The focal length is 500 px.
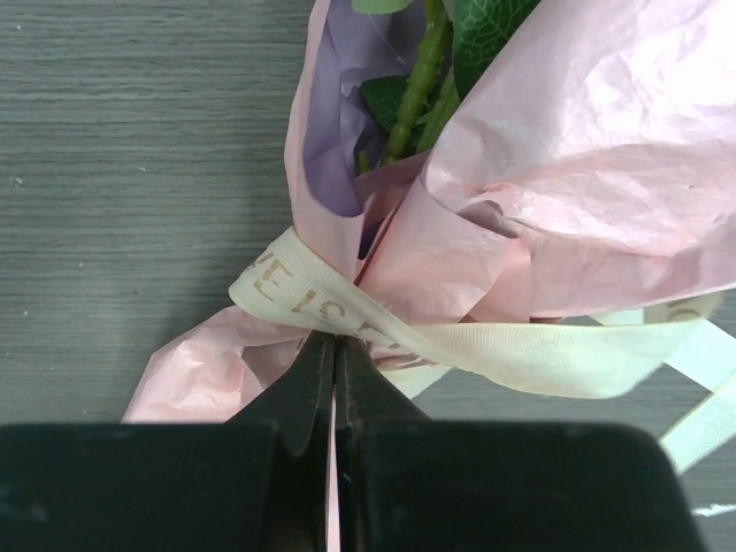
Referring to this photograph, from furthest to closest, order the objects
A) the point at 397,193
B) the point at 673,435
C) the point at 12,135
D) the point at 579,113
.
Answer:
the point at 673,435 → the point at 12,135 → the point at 397,193 → the point at 579,113

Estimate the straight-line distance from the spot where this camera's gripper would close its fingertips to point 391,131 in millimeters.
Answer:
66

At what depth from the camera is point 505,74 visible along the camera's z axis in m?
0.106

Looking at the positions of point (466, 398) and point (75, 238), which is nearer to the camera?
point (75, 238)

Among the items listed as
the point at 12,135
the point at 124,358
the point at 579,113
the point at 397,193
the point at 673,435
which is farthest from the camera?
the point at 673,435

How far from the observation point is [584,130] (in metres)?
0.104

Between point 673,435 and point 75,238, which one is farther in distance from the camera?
point 673,435

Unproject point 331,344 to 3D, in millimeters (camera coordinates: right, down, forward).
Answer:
(-10, 18, 130)

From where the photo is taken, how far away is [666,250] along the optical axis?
126 millimetres

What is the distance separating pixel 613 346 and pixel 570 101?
76 millimetres

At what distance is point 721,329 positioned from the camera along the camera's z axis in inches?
8.13

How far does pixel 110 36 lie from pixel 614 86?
0.145m

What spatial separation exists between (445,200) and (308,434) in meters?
0.070

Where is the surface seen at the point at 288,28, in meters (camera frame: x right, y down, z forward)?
(-0.025, -0.078, 0.155)

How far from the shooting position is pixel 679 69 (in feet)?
0.324

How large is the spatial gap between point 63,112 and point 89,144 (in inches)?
0.49

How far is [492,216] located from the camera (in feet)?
0.405

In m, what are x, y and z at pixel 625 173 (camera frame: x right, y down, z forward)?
(0.057, -0.023, 0.112)

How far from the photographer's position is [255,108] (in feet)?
0.537

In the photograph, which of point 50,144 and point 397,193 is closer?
point 397,193

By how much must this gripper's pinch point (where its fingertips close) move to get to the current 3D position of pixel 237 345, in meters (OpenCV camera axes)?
(-0.031, 0.002, 0.005)

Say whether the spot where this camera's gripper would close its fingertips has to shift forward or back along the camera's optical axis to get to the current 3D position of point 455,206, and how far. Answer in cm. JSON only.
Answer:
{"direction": "back", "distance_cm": 2.7}

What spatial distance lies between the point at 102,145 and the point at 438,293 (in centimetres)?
12.4

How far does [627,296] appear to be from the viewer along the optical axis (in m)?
0.130

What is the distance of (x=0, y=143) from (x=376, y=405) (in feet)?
0.530

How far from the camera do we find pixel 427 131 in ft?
0.476

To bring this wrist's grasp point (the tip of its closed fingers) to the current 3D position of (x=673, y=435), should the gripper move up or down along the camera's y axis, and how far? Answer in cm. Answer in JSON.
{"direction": "down", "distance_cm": 5.1}
